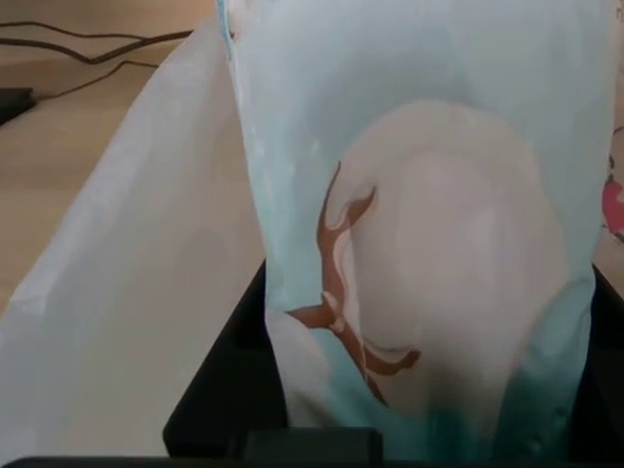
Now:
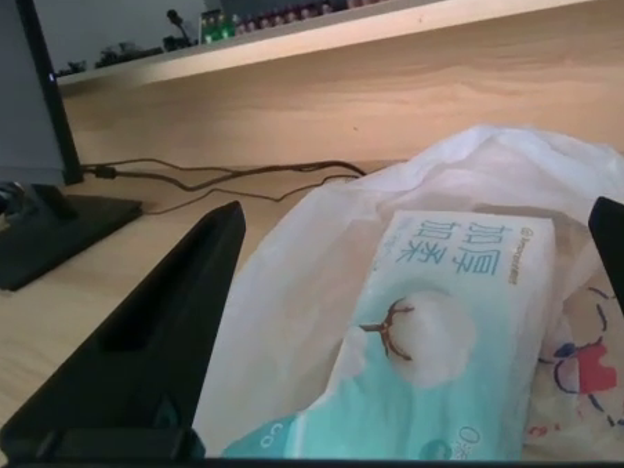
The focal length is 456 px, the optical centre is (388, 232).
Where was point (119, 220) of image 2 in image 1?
[5, 107]
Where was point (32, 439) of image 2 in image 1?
on the gripper
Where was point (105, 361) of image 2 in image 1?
on the gripper
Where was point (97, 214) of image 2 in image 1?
out of view
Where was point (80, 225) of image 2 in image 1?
out of view
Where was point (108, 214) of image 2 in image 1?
out of view
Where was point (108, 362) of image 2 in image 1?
on the gripper
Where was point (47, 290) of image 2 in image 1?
out of view
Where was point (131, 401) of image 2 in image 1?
on the gripper
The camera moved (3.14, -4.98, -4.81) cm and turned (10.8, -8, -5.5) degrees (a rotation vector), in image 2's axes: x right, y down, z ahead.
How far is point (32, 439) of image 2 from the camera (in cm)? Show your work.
Same point in image 1: it moves with the camera, so can't triangulate
Estimated depth ~ 6.1 cm
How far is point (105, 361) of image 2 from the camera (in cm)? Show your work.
Same point in image 1: it moves with the camera, so can't triangulate
Estimated depth ~ 7.3 cm
